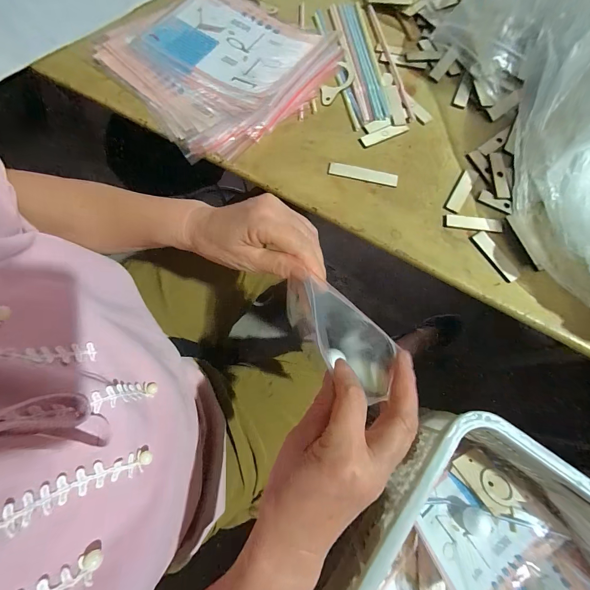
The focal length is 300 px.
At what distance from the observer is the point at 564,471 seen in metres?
0.35

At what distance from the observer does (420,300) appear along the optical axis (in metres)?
0.96

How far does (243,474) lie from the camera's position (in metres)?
0.41

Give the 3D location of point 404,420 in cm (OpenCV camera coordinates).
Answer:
(7.1, 8.1, 19.5)

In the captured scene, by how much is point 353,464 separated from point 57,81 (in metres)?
0.56

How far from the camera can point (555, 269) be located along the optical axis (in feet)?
1.00

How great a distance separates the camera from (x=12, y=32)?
0.42m

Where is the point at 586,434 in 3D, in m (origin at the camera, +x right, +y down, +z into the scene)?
(0.673, 0.323, 0.698)

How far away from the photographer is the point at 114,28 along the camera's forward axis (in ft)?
1.34

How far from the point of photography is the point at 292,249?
0.25m

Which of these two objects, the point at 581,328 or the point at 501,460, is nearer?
the point at 581,328

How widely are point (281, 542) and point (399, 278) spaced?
877 millimetres

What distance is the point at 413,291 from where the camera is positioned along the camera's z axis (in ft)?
3.16

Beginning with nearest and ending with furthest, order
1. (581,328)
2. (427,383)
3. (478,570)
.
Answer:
(581,328), (478,570), (427,383)

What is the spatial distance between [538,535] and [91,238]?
66.7 cm

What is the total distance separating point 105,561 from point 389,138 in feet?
1.51

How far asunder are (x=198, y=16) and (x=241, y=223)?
1.257 ft

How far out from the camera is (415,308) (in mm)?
970

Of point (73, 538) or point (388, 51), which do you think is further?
point (388, 51)

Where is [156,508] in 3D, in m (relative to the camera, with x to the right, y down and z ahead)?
(-0.106, 0.164, 0.232)

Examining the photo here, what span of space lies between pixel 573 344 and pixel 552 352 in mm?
611

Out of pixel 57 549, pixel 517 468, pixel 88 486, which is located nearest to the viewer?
pixel 57 549

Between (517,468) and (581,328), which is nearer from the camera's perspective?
(581,328)
